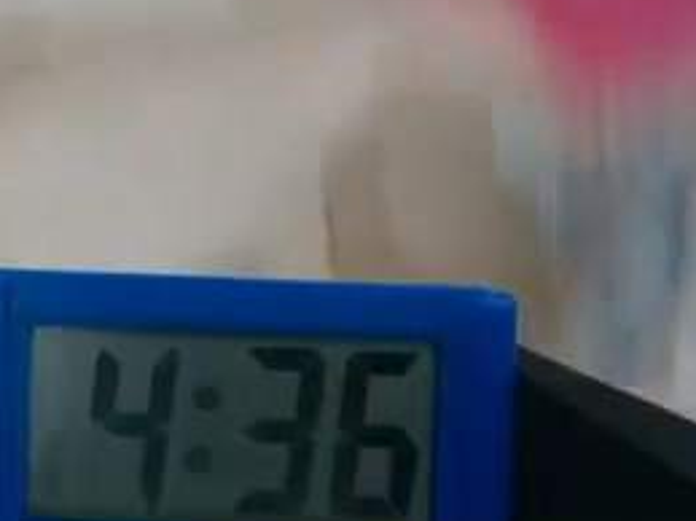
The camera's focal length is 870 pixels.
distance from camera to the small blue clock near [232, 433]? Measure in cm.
Looks like 9.1 cm.
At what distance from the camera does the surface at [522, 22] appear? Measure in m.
I'd say 0.450 m.
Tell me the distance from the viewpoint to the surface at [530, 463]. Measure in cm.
Maybe 9.9 cm.
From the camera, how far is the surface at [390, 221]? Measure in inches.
Roughly 11.8 in from the viewpoint.
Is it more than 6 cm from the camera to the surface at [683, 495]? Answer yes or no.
Yes
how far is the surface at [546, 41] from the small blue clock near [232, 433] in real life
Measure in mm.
Close to 400 mm.
